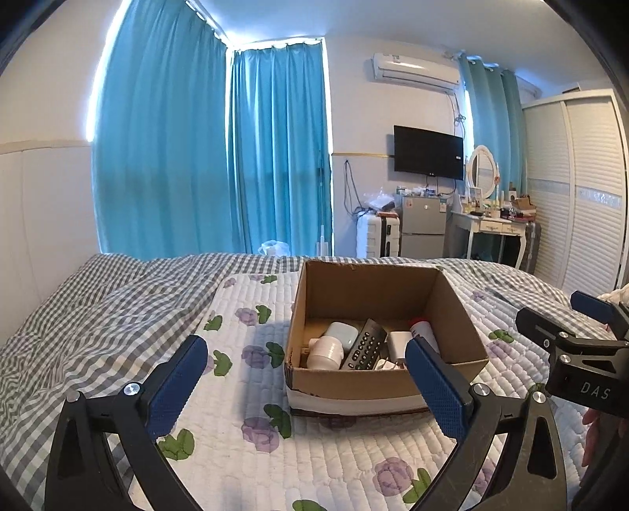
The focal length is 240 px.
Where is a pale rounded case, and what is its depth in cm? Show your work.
Pixel: (341, 332)
Endpoints: (330, 323), (353, 343)
Size in the image = √((353 - 330)² + (343 - 323)²) = 30 px
Actual size ≈ 4.5 cm
Distance = focal length · actual size / size in the image = 240 · 4.5 / 30 = 36.0 cm
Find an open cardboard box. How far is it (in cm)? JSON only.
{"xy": [374, 383], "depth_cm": 19.8}
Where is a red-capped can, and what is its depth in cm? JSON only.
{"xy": [423, 328], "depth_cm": 32.7}
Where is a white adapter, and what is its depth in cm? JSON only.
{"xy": [399, 340], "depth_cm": 32.2}
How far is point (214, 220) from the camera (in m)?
1.799
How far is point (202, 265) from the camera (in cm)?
57.4
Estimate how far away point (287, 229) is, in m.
2.271
